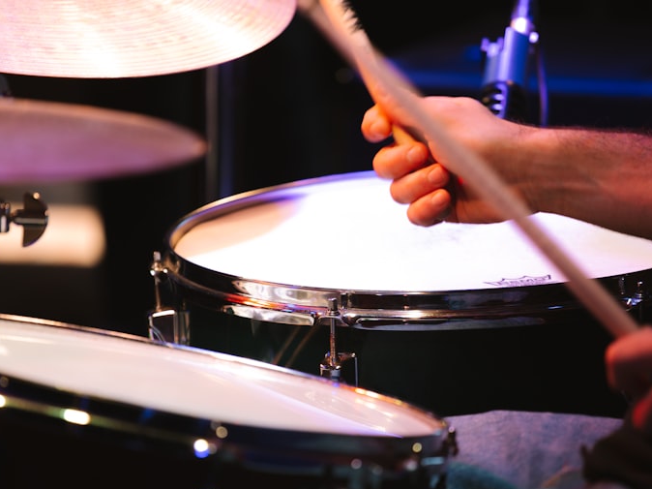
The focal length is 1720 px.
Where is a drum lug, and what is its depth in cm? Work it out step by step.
Position in the image: (163, 315)
Endpoints: (154, 252), (172, 342)
Apparent size = sqrt((172 - 154)**2 + (342 - 252)**2) = 92 px
Real size ~ 7.4 cm
Depth = focal length * real size / apparent size = 1720 * 7.4 / 92 = 138.3 cm
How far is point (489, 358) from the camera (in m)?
1.308
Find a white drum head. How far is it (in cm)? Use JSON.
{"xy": [164, 378], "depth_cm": 112.7}
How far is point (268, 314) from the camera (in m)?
1.326
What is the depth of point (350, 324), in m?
1.308
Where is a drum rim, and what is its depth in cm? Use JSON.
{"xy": [160, 421], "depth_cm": 101.9}
